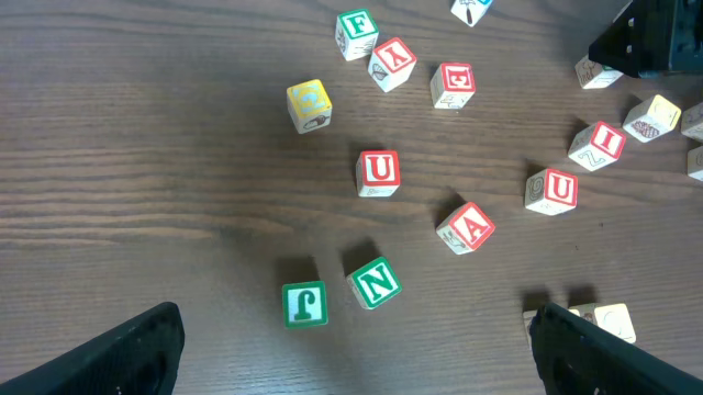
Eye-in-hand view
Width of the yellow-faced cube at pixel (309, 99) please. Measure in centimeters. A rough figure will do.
Around 4 centimeters, I'd say.
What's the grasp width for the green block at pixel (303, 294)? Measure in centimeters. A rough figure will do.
roughly 3 centimeters
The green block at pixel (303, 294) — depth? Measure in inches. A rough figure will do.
Depth: 10 inches.
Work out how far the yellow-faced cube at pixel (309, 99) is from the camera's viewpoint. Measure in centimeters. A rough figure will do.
Somewhere near 30 centimeters.
